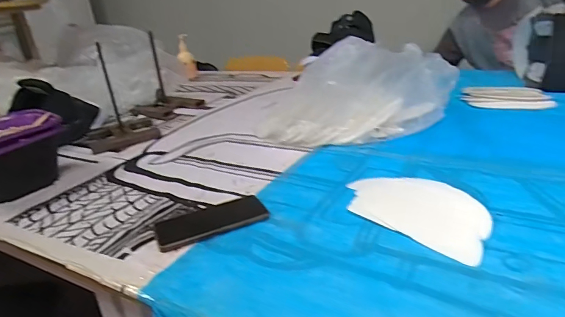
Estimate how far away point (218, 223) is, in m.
0.619
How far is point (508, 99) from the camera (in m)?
0.976
